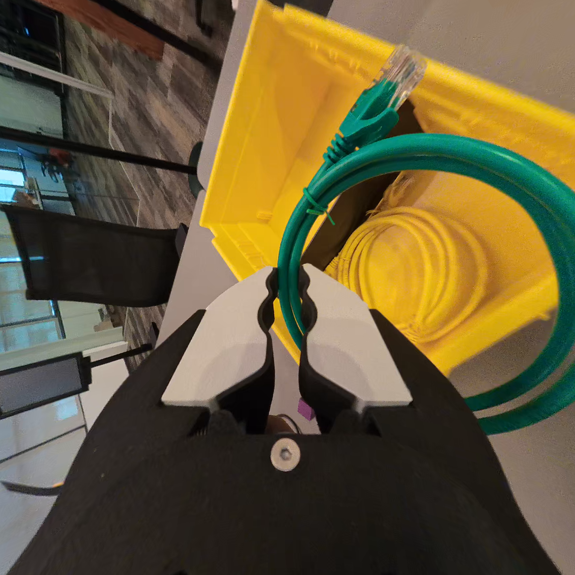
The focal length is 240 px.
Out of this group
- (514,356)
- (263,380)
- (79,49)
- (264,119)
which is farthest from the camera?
(79,49)

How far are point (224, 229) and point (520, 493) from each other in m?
0.39

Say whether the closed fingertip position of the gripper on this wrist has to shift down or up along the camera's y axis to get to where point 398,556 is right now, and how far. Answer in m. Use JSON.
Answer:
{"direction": "down", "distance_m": 0.052}

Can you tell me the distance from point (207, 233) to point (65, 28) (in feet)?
20.59

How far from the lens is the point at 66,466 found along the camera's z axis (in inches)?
129.96

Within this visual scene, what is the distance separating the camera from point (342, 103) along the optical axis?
257 millimetres

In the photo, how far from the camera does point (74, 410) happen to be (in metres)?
3.71

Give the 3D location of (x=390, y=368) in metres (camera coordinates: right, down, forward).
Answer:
(0.030, 0.024, 0.071)

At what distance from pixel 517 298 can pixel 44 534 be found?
0.22 metres

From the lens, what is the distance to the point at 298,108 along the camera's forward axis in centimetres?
26.4

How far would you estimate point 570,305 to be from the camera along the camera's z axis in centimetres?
7.8

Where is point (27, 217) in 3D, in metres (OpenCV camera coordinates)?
(-0.730, -0.196, 0.677)

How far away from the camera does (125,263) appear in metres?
0.89

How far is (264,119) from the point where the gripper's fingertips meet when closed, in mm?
203

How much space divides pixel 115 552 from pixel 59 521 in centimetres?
1.5

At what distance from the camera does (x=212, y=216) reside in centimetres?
30.8

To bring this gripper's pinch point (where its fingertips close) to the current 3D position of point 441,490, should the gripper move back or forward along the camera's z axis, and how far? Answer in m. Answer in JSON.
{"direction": "back", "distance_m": 0.098}

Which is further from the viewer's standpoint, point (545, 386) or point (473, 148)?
point (545, 386)

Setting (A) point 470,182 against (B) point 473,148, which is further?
(A) point 470,182

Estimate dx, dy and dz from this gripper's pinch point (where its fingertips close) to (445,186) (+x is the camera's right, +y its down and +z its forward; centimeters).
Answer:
(13.4, -7.6, 6.3)

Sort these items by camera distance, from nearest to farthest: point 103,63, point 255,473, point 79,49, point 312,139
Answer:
point 255,473 → point 312,139 → point 103,63 → point 79,49

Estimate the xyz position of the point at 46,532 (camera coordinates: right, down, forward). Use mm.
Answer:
(-42, 43, 43)

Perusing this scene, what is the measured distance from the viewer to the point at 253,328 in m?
0.09

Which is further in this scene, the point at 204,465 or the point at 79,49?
the point at 79,49

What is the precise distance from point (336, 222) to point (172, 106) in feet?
7.83

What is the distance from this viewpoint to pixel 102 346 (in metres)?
4.17

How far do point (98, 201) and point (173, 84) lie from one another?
128.51 inches
